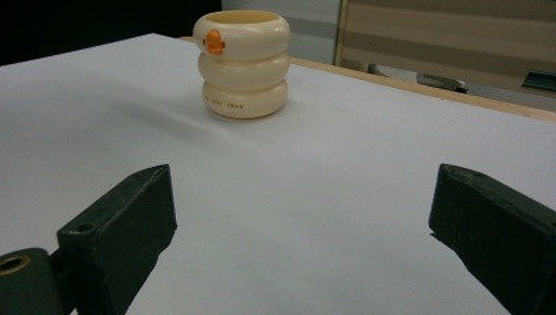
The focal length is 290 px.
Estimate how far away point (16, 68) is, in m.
0.447
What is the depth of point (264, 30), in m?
0.273
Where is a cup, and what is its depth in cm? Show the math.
Location: (243, 62)
Opposite edges: (198, 64), (289, 64)
Apparent size = 289 - 198 = 91 px
Physical size ≈ 9.7 cm
Depth = focal length * physical size / apparent size = 290 * 9.7 / 91 = 30.9 cm
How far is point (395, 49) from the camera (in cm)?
134.9
